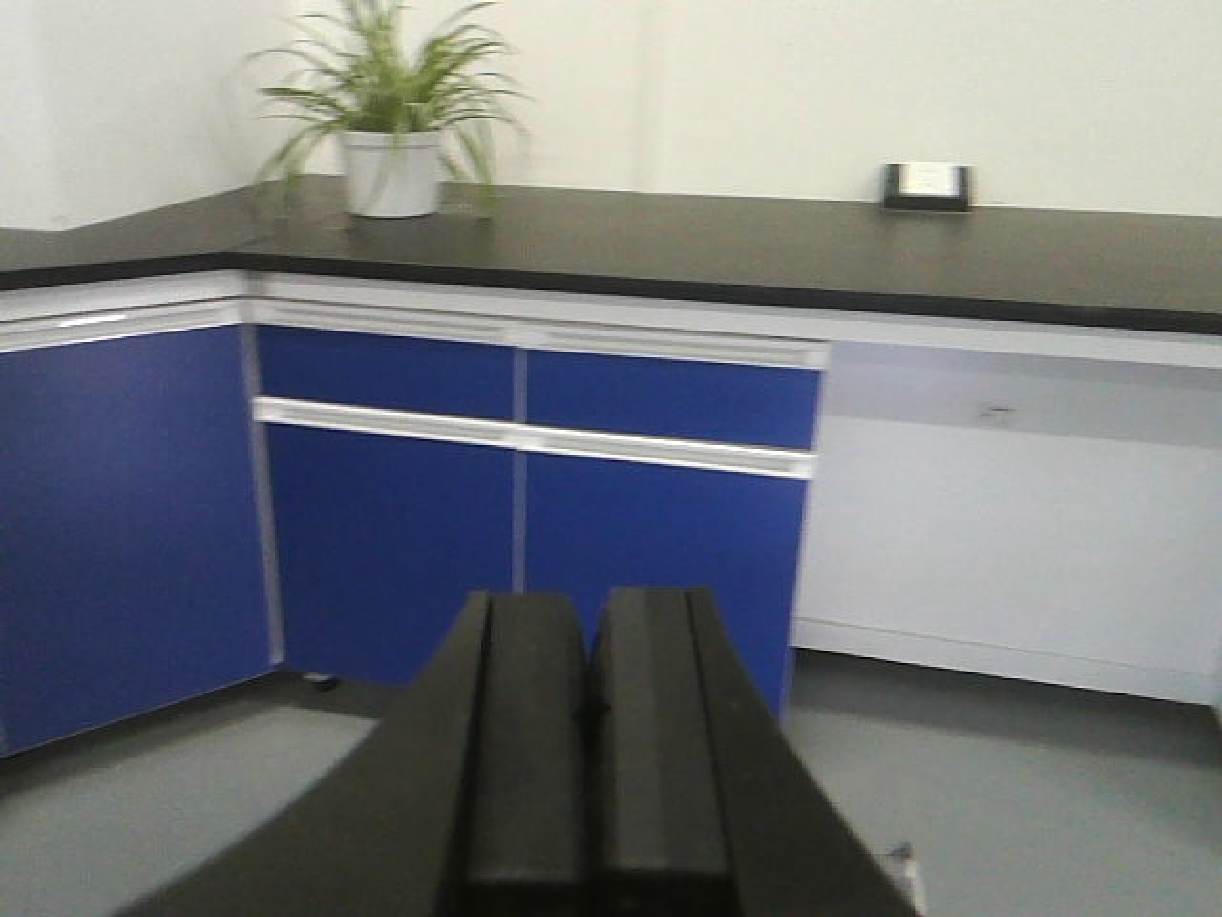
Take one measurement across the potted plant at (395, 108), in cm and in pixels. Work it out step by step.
Physical size ≈ 43.7 cm
Edge pixels: (272, 108), (505, 108)
Size in the image = 505 - 272 = 233 px
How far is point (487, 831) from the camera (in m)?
0.08
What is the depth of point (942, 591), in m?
1.59
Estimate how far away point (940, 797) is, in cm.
138.3
